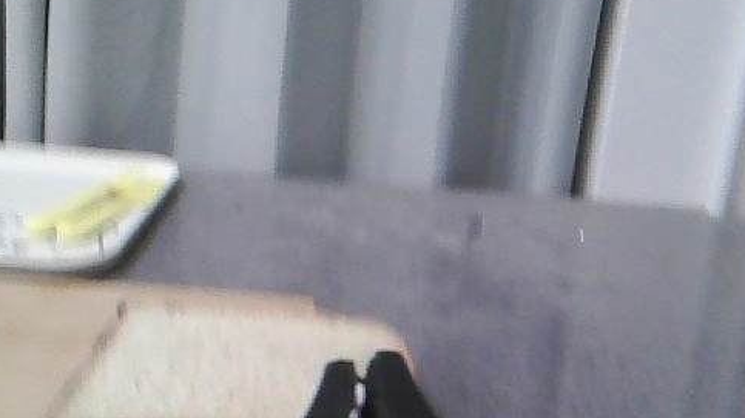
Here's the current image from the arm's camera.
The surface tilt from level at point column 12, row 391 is 1°.
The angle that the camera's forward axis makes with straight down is 74°.
